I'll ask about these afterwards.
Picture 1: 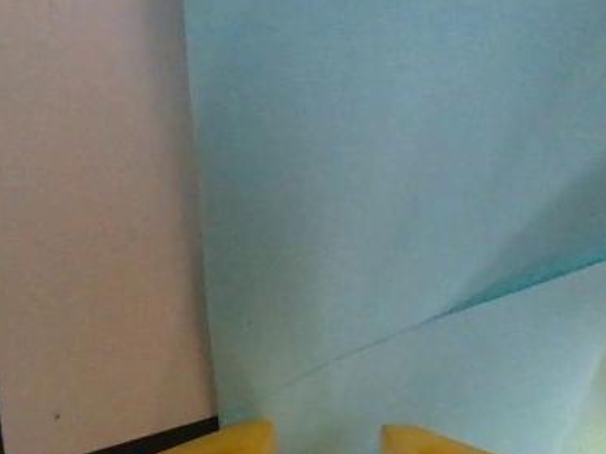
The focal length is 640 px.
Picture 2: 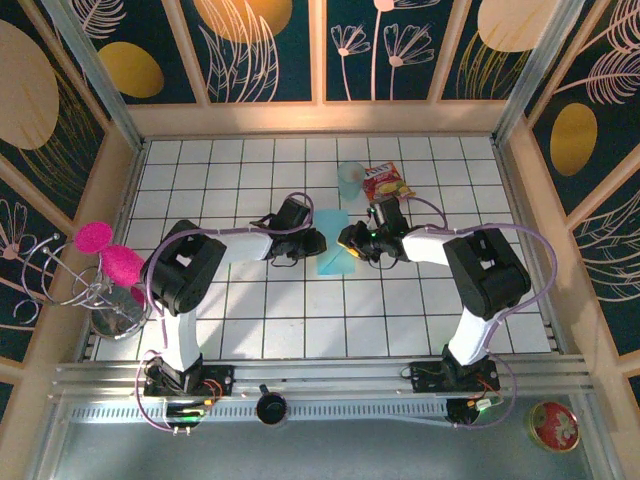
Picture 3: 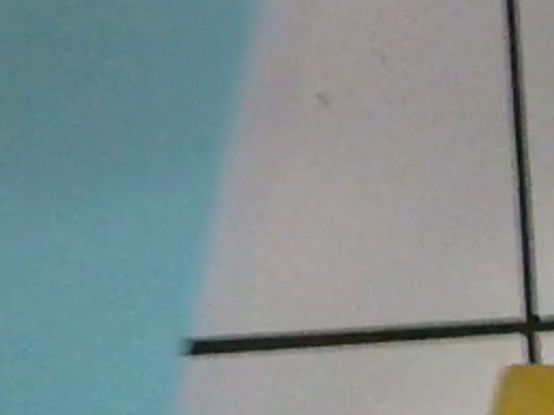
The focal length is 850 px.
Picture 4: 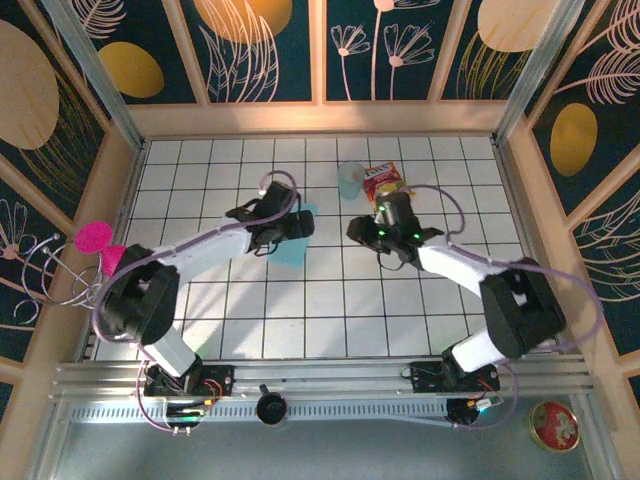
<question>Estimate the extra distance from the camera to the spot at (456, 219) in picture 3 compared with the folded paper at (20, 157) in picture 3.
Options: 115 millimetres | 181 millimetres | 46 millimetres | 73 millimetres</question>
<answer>46 millimetres</answer>
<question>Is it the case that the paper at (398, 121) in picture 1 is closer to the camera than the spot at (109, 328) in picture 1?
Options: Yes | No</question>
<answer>No</answer>
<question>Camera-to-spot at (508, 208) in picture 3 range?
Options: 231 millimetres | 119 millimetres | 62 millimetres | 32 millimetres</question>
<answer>231 millimetres</answer>
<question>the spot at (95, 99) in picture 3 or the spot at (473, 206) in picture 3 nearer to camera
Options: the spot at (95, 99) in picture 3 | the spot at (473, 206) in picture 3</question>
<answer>the spot at (95, 99) in picture 3</answer>
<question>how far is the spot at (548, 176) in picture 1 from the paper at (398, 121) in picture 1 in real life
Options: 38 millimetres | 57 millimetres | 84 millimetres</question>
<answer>38 millimetres</answer>
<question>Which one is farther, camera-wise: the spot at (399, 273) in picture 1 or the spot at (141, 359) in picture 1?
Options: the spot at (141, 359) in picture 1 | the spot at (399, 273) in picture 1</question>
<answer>the spot at (399, 273) in picture 1</answer>
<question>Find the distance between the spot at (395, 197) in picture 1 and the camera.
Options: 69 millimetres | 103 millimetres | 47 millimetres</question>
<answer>103 millimetres</answer>
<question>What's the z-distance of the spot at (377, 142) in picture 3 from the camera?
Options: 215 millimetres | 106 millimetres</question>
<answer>215 millimetres</answer>
